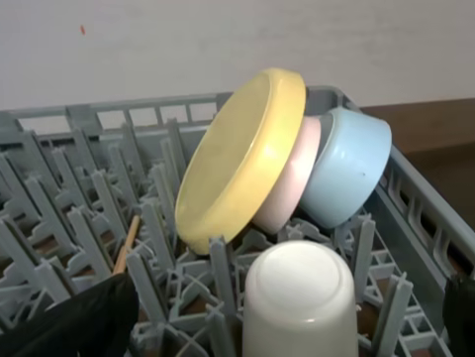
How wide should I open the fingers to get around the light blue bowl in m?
I'd put it at 0.052 m.
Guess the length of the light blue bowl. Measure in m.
Around 0.103 m, longest side.
